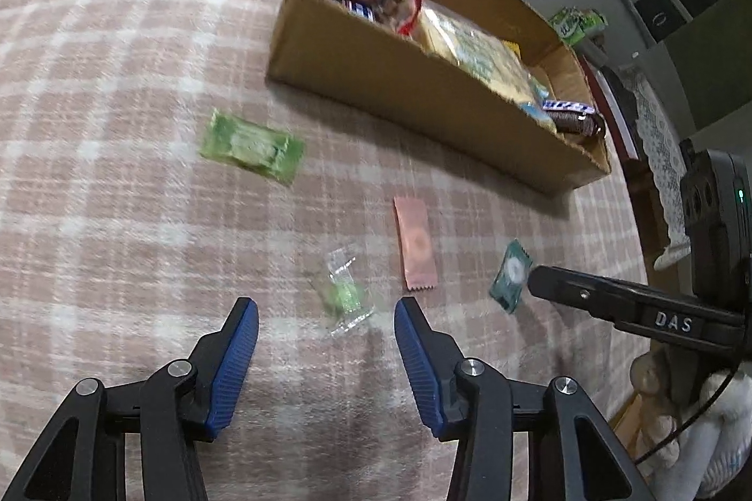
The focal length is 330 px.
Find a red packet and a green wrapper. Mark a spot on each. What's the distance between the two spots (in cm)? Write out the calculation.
Red packet: pixel (419, 263), depth ≈ 16.5 cm
Green wrapper: pixel (234, 140), depth ≈ 14.8 cm
Offset in the image plane ≈ 10.9 cm
Depth offset = 16.5 − 14.8 = 1.7 cm
Total distance = √(offset in the image plane² + depth offset²) = √(10.9² + 1.7²) = 11.0 cm
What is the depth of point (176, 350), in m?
0.116
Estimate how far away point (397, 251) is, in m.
0.167
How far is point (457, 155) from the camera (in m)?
0.204
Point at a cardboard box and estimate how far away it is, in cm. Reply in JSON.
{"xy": [327, 51], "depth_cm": 13.9}
